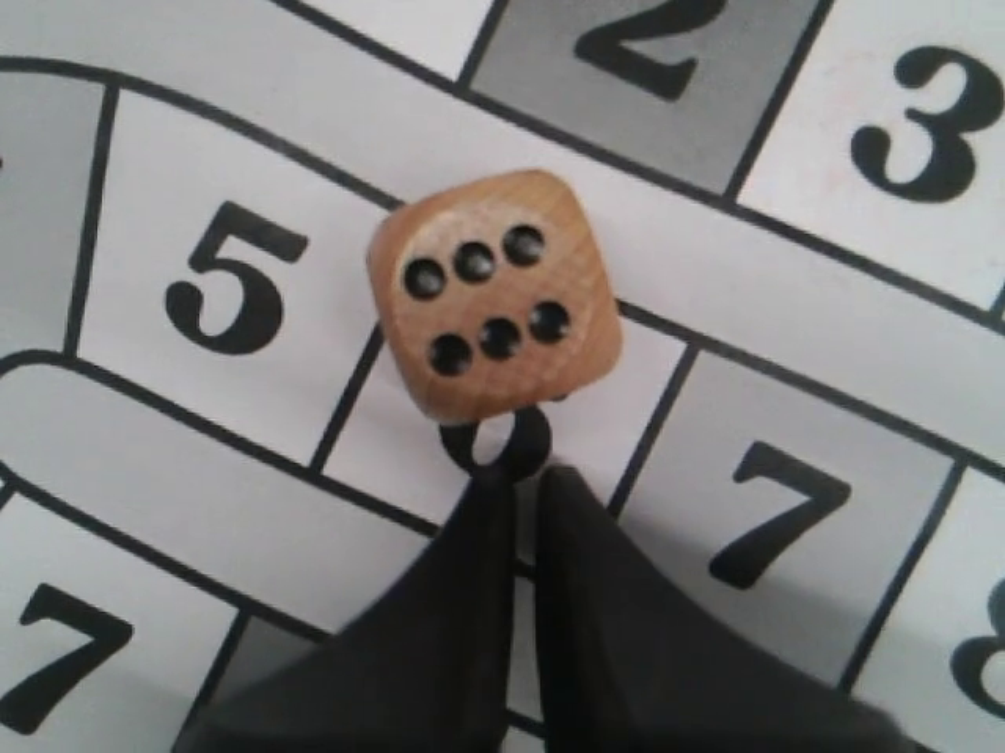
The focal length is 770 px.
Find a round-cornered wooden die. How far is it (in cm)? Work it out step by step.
Location: (495, 300)
Edge pixels: (384, 329), (602, 263)
Apparent span = sqrt((602 - 384)^2 + (329 - 263)^2) = 228 px
Real span: about 2.8 cm
Depth = focal length * real span / apparent span = 770 * 2.8 / 228 = 9.5 cm
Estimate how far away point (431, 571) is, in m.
0.084
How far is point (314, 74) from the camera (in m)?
0.124
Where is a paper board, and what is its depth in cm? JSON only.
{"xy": [190, 472], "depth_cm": 12.7}
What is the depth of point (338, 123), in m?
0.124
